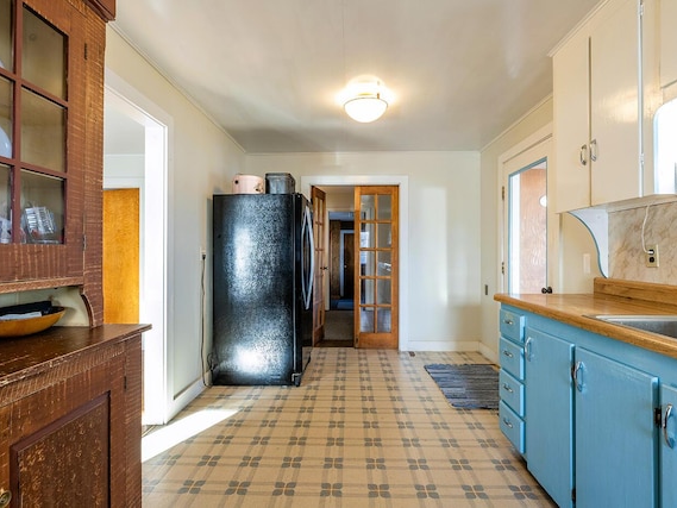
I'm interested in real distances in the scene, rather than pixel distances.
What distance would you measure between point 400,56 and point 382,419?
2.41 m

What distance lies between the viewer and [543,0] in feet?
5.33

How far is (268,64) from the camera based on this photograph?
7.17 feet

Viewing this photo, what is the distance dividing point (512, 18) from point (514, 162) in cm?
171

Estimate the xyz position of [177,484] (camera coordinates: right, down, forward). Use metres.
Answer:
(-0.83, 1.19, 1.77)

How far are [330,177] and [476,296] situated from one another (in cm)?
225

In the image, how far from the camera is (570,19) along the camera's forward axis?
1.76 m

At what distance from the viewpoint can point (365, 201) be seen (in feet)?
14.1

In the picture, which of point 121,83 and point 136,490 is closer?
point 136,490

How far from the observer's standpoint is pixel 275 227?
300 cm

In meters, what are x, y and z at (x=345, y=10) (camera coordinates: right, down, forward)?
(0.04, -1.20, 1.69)

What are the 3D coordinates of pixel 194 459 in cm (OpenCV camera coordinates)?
(-83, 119, 199)

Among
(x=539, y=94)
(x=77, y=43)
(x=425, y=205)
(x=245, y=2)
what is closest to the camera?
(x=77, y=43)

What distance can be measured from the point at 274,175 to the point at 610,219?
256 centimetres

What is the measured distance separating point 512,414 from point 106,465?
1.92m

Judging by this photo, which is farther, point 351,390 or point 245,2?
point 351,390

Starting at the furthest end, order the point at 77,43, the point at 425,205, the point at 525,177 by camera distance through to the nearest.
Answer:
the point at 425,205
the point at 525,177
the point at 77,43

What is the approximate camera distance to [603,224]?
1.99m

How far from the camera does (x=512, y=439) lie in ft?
6.36

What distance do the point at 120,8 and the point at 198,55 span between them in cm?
45

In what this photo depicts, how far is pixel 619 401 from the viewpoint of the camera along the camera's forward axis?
114 centimetres

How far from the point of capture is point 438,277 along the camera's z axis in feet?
13.6

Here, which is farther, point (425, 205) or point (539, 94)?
point (425, 205)
